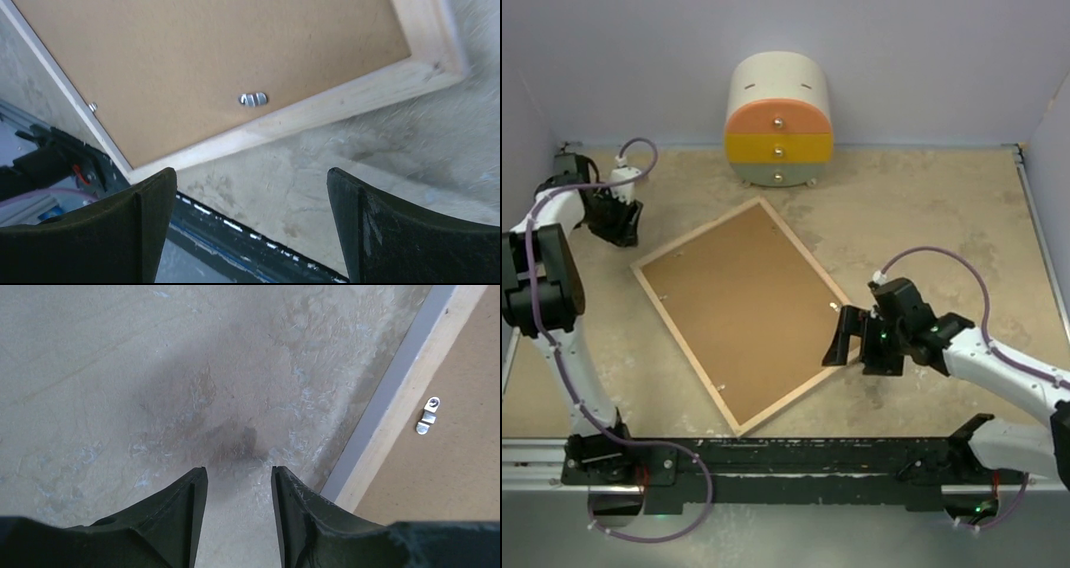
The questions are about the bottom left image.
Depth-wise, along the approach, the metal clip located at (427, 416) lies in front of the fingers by 34 millimetres.
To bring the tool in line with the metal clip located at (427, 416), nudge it right.
